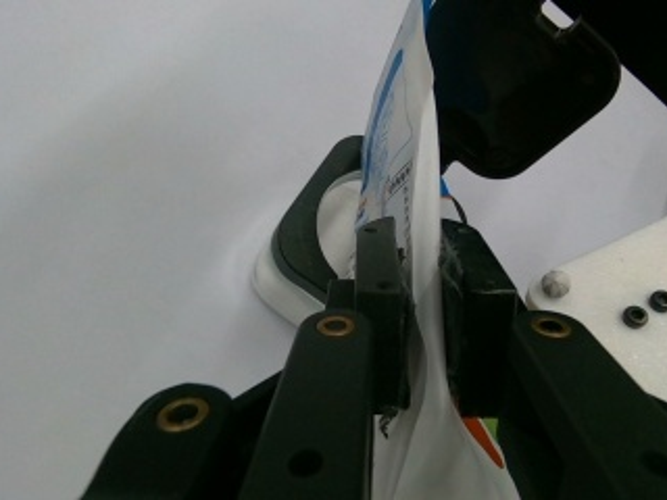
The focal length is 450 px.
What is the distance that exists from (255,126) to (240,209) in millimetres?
55

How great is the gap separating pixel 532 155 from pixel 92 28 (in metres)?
0.25

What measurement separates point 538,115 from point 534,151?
0.053 feet

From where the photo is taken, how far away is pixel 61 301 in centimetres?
22.1

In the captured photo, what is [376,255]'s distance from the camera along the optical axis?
0.09m

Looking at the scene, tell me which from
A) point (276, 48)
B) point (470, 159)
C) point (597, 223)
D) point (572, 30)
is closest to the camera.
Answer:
point (572, 30)

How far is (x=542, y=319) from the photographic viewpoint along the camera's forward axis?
75mm

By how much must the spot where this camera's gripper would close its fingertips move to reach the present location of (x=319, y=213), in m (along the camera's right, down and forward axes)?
(-0.024, -0.021, 0.076)

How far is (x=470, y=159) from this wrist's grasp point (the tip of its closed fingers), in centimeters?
10.8

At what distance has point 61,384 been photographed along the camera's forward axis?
0.21 meters

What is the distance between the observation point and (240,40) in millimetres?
291

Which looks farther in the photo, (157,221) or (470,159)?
(157,221)

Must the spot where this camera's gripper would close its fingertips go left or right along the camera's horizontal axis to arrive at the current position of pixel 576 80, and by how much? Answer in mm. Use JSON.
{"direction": "right", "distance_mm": 70}

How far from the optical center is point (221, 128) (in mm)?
270

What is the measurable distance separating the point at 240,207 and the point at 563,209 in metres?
0.24

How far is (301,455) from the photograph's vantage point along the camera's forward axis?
52 mm

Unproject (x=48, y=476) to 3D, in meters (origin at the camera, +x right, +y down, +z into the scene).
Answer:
(-0.121, 0.096, 0.200)

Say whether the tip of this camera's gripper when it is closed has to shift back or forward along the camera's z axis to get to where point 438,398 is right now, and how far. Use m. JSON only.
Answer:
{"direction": "back", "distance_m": 0.027}

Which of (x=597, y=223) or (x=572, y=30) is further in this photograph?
(x=597, y=223)

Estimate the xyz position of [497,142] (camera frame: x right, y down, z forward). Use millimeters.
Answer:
(70, -46, 188)

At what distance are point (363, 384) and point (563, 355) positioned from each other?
0.03m

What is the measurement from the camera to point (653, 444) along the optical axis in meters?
0.05

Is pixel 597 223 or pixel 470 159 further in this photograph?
pixel 597 223

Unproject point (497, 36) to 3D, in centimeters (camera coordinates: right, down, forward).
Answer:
(6.0, -7.9, 16.1)

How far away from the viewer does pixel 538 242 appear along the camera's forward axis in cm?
32.3

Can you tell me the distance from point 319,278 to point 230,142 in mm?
131

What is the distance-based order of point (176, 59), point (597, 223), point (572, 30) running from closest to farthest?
point (572, 30)
point (176, 59)
point (597, 223)
